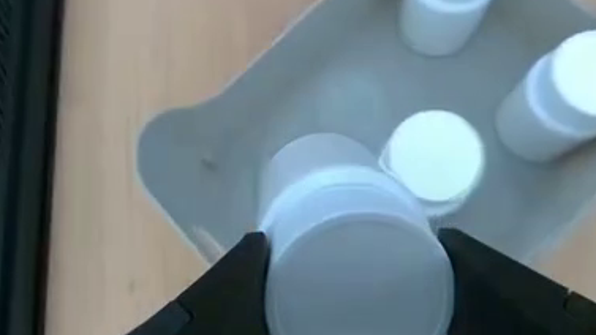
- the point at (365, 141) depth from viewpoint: 10.5 inches
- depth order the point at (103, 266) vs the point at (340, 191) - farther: the point at (103, 266)
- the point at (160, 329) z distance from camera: 2.6 inches
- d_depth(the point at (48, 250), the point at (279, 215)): 6.5 inches
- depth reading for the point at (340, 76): 10.9 inches
